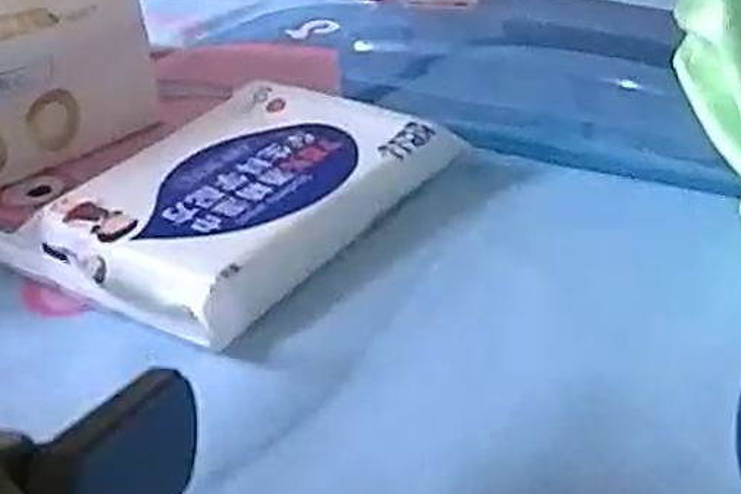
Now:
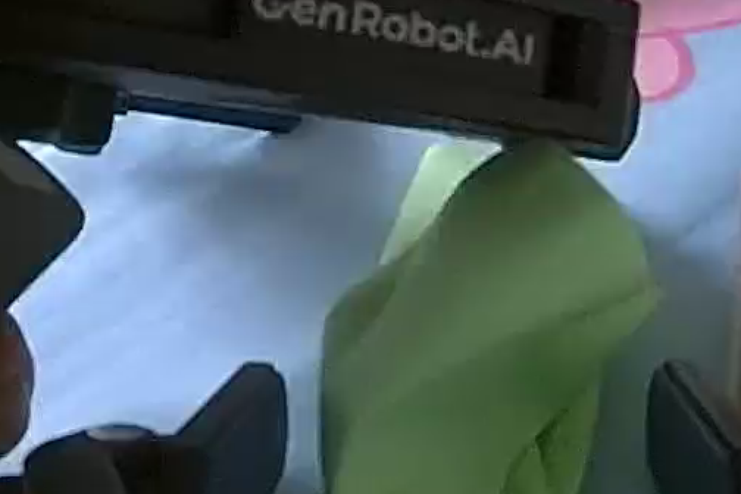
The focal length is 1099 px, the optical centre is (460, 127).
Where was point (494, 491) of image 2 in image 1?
out of view
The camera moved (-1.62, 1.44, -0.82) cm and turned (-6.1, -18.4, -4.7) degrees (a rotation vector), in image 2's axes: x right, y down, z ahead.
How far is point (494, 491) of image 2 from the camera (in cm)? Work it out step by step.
In image 1: out of view, so can't triangulate
Depth ≈ 12.4 cm
